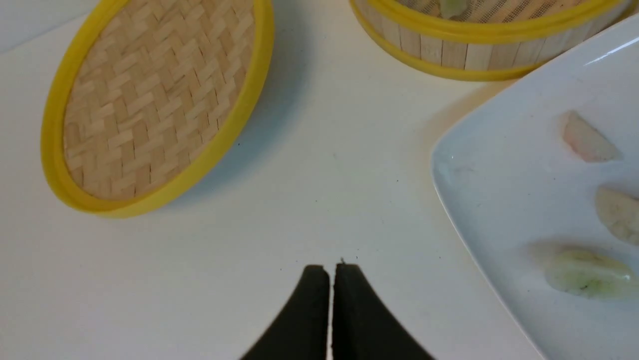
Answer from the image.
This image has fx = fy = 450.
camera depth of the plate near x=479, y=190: 34.2 centimeters
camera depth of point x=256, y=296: 36.4 centimeters
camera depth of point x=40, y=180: 43.7 centimeters
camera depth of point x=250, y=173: 39.2 centimeters
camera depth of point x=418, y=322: 33.5 centimeters
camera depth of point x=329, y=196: 37.3 centimeters
